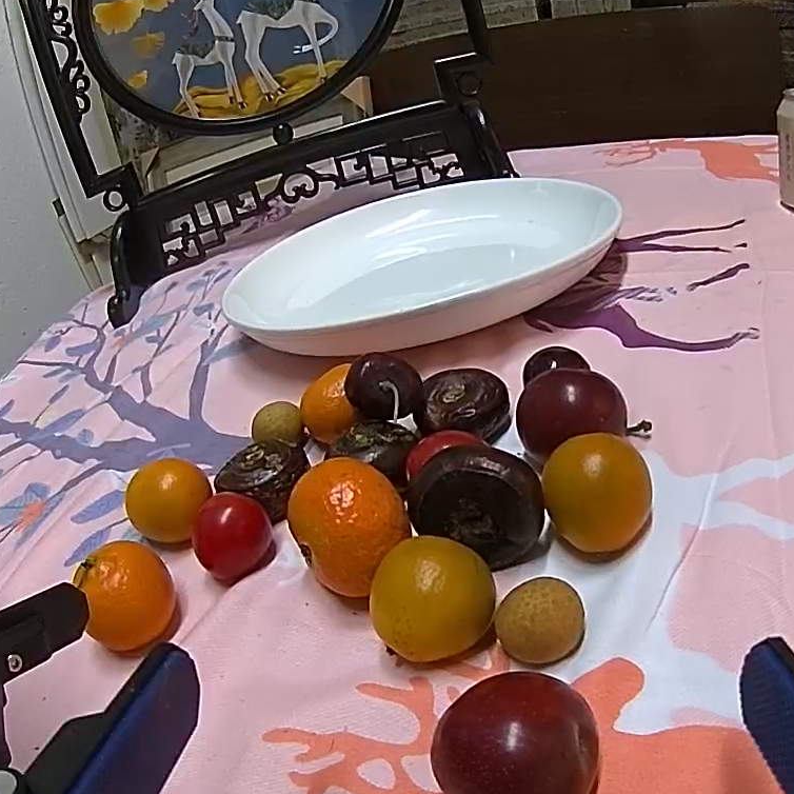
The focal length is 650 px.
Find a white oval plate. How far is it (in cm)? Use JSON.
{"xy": [404, 271], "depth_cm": 43.1}
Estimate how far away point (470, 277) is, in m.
0.395
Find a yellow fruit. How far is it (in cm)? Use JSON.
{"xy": [433, 590], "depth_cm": 17.6}
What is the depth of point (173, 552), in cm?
25.4
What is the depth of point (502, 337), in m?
0.332
